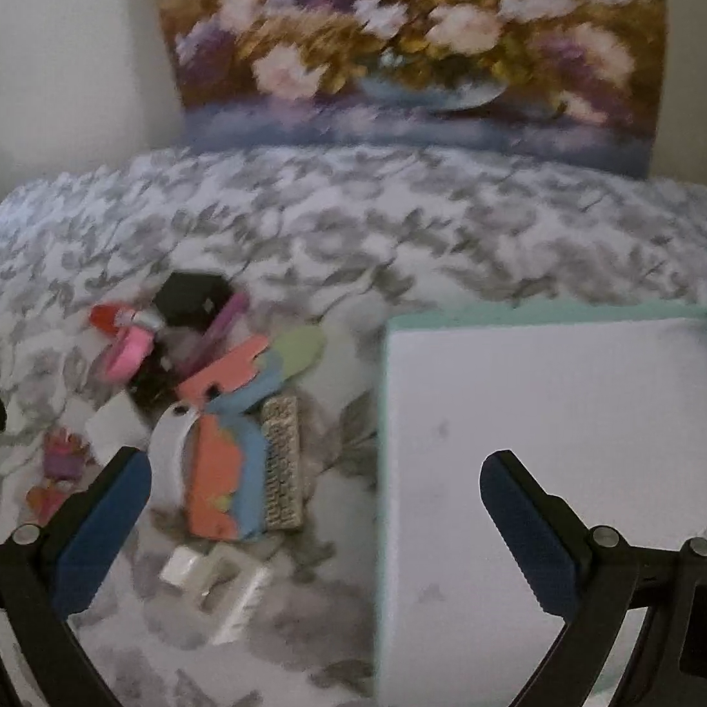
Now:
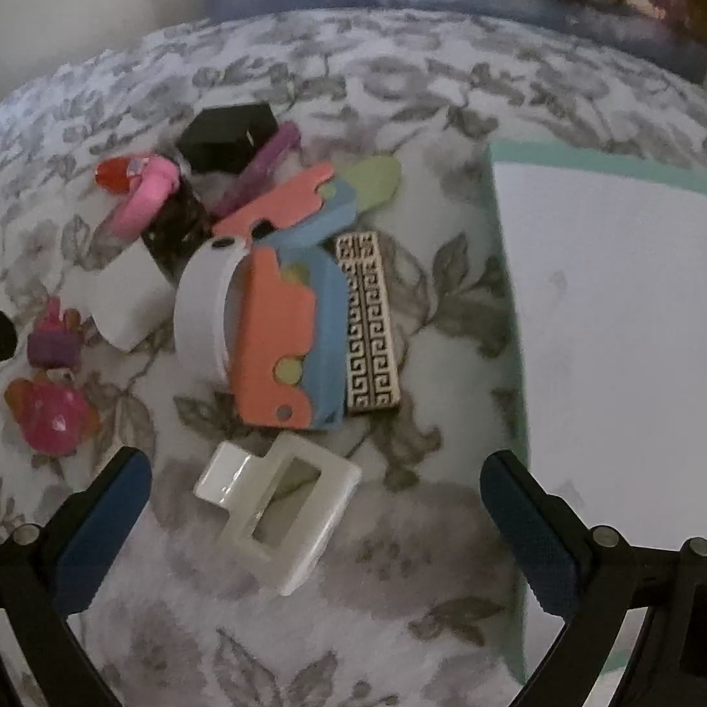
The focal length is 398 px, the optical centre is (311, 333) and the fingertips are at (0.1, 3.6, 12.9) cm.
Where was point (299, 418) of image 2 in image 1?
[229, 534]
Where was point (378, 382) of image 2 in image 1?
[286, 511]
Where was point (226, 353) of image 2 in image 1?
[183, 486]
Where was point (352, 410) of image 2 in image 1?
[269, 529]
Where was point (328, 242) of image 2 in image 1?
[256, 407]
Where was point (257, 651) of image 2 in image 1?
[204, 687]
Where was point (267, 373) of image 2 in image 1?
[209, 503]
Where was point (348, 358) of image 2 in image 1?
[265, 495]
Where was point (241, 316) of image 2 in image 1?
[194, 460]
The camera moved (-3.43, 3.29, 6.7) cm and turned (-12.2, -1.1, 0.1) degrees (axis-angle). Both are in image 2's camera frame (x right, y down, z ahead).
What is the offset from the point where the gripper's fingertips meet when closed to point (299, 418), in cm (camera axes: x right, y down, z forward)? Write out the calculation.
In image 1: (229, 534)
Lens distortion: too large to triangulate
Estimated depth ≈ 13.4 cm
Right of the camera = (x - centre x) × depth / focal length = (299 - 311) × 13.4 / 398 = -0.4 cm
Down from the camera = (y - centre y) × depth / focal length = (418 - 333) × 13.4 / 398 = 2.9 cm
Offset = (right, down, depth) - fingertips = (-0.4, 2.9, 13.4) - (0.1, 3.6, 12.9) = (-0.5, -0.7, 0.5) cm
If I closed now, would that point be between the fingertips? maybe
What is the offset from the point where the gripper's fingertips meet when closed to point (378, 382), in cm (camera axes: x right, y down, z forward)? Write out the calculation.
In image 1: (286, 511)
Lens distortion: small
Corrected for the turn = (286, 511) rotated by (12.2, 1.1, -0.1) degrees = (295, 417)
Shift in x = 295 - 378 = -83 px
Pixels from centre = 295 - 311 = -16 px
Depth = (focal length × move right - pixels from centre × move ahead) / shift = (398 × (-3.43) - (-16) × 6.7) / (-83) = (-1365.14 - (-107.2)) / (-83) = -1257.94 / (-83) = 15.2 cm
Right of the camera = (x - centre x) × depth / focal length = (378 - 311) × 15.2 / 398 = 2.6 cm
Down from the camera = (y - centre y) × depth / focal length = (382 - 333) × 15.2 / 398 = 1.9 cm
Offset = (right, down, depth) - fingertips = (2.6, 1.9, 15.2) - (0.1, 3.6, 12.9) = (2.5, -1.7, 2.3) cm
If I closed now, would that point be between the fingertips? no
